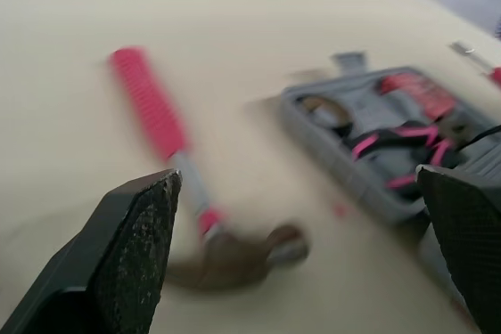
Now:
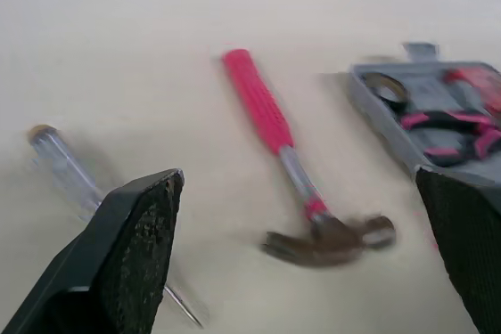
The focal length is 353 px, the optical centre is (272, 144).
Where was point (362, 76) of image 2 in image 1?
[295, 100]
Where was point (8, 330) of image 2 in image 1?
on the gripper
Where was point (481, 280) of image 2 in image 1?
on the gripper
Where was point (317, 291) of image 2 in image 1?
out of view
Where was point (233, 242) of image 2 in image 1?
out of view
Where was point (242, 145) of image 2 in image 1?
hidden
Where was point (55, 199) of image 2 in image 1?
out of view
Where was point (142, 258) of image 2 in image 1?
on the gripper
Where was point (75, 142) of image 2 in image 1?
out of view
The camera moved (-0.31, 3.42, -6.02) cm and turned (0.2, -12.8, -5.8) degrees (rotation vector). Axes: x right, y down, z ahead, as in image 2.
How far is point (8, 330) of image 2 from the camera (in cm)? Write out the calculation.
Match in image 1: it moves with the camera, so can't triangulate
Depth by eye ≈ 5.3 cm
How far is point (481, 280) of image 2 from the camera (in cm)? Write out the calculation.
Match in image 1: it moves with the camera, so can't triangulate
Depth by eye ≈ 7.2 cm
